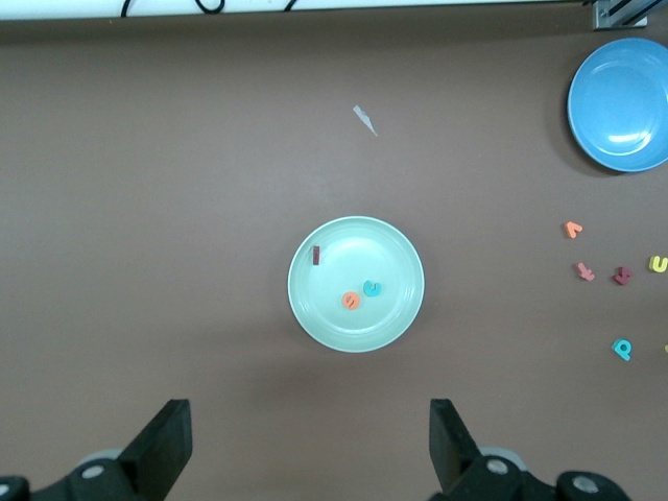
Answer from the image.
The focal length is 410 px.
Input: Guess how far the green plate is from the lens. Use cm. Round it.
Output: The green plate sits about 60 centimetres away.
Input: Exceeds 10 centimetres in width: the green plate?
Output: yes
